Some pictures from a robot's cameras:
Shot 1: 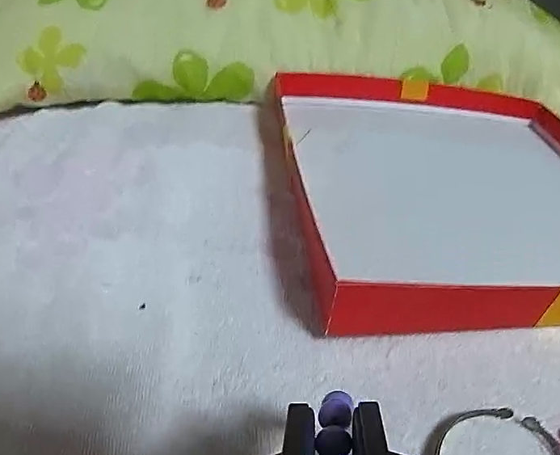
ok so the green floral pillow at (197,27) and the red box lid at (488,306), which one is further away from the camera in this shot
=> the green floral pillow
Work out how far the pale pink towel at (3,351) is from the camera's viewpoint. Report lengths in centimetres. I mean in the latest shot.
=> about 19.7 cm
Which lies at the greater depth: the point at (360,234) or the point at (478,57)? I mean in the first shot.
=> the point at (478,57)
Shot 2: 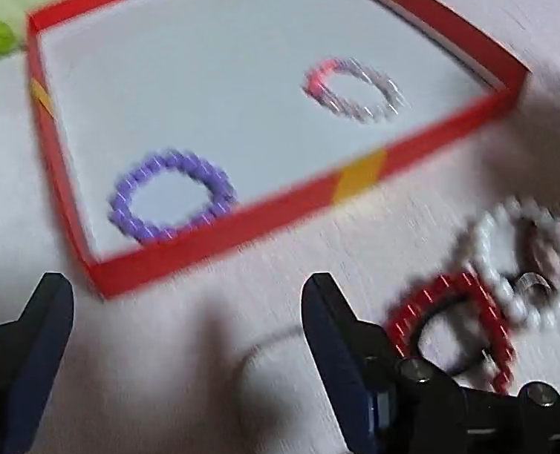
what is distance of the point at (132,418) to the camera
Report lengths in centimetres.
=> about 16.5 cm
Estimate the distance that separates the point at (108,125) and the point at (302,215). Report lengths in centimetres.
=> about 12.9 cm
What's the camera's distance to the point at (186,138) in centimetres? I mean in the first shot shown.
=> about 36.4 cm
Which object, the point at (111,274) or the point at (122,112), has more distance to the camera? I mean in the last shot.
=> the point at (122,112)
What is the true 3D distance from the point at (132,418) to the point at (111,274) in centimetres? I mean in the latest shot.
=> about 6.0 cm
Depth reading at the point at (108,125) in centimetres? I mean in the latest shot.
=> about 24.9 cm
